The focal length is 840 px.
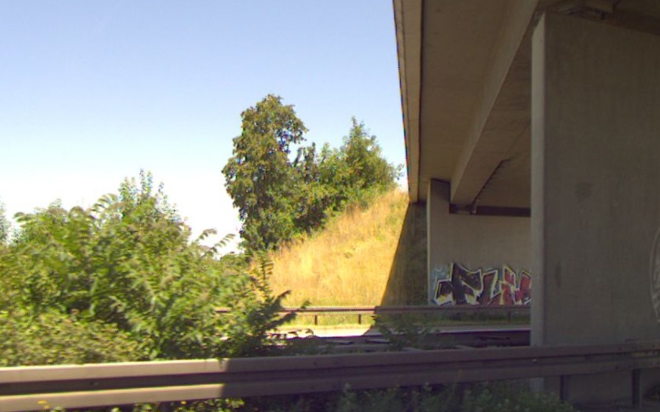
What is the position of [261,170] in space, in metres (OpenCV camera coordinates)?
(-4.48, -2.17, 53.58)

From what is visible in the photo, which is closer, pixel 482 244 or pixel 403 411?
pixel 403 411

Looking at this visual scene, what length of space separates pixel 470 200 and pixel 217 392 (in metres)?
33.9

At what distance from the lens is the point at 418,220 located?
46193 mm

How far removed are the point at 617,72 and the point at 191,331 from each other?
7.02 m

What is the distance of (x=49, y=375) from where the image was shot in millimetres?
5728

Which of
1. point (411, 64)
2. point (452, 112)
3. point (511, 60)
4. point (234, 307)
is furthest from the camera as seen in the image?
point (452, 112)

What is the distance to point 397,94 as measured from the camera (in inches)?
891

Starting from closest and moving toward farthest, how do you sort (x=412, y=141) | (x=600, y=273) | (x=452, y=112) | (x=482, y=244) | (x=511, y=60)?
1. (x=600, y=273)
2. (x=511, y=60)
3. (x=452, y=112)
4. (x=412, y=141)
5. (x=482, y=244)

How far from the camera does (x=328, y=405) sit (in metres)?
7.17

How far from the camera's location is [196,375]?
638 cm

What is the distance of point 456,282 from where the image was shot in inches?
1523

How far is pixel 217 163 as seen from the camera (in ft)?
174

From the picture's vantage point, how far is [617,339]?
9251mm

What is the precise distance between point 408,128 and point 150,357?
21578 millimetres

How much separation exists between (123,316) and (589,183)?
19.8 ft

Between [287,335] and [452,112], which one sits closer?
[287,335]

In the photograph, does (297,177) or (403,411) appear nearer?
(403,411)

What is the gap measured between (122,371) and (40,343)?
0.65 metres

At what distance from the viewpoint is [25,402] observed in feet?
18.5

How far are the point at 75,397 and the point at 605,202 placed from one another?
7374 mm

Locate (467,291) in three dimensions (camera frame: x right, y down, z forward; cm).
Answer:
(623, 382, 3905)

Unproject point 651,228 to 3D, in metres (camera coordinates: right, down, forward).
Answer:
(4.12, 0.29, 11.29)
